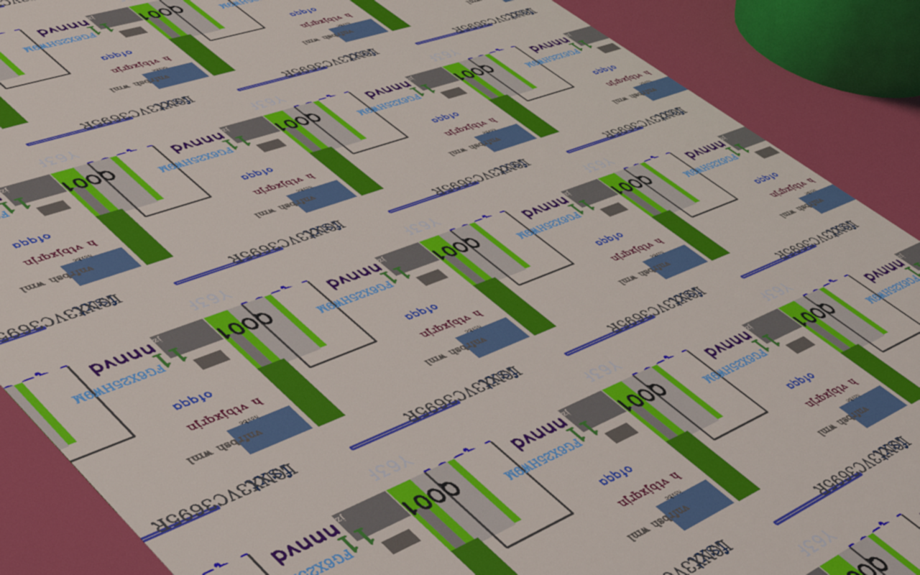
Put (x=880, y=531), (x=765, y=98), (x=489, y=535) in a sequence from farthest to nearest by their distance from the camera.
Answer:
(x=765, y=98) → (x=880, y=531) → (x=489, y=535)

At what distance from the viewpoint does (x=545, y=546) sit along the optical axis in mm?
306

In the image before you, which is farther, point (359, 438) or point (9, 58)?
point (9, 58)

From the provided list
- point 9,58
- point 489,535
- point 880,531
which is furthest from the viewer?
point 9,58

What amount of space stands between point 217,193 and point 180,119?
1.18 inches

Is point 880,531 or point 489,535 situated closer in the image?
point 489,535

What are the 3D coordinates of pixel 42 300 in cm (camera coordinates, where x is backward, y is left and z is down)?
(-33.5, 8.0, 0.2)

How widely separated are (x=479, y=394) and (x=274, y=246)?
0.191 ft

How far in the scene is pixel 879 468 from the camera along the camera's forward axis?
0.341 meters

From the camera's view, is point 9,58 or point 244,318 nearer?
point 244,318

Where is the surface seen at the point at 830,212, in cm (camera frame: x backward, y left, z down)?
(-41.7, -8.8, -1.8)

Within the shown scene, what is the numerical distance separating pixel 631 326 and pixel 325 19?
13.4 centimetres

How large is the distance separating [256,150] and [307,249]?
3.8 cm

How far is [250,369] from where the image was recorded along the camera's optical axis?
0.330 m

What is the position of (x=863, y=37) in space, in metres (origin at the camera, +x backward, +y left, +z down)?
(-0.457, -0.106, -0.065)

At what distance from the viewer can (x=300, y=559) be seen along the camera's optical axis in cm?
29.3

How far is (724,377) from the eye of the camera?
0.356m

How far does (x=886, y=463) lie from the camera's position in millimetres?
343

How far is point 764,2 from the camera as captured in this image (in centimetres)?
47.0

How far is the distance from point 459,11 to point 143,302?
0.521 ft

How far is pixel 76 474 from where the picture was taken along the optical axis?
0.299 metres

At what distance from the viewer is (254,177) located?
383mm

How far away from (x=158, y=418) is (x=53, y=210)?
0.067 m
